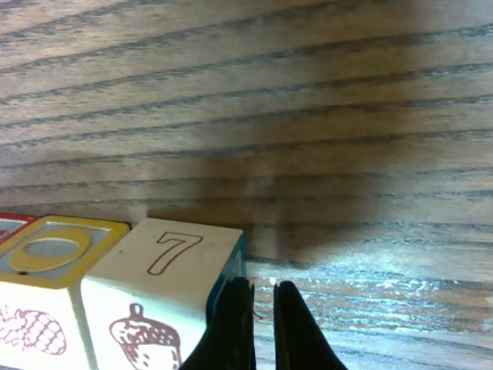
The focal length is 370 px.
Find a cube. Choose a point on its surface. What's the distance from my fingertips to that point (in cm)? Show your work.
Where the fingertips would meet: pixel (274, 299), depth ~ 9.5 cm
Cube: pixel (154, 284), depth ~ 8.3 cm
Ahead = object depth - fingertip depth = 8.3 - 9.5 = -1.2 cm
Right of the fingertips ~ -2.7 cm
Down from the fingertips ~ -0.8 cm
Total distance = sqrt(ahead**2 + right**2 + down**2) = sqrt((-1.2)**2 + (-2.7)**2 + (-0.8)**2) = 3.1 cm
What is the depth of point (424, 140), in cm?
8.5
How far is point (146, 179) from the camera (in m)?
0.104
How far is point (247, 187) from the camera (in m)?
0.099
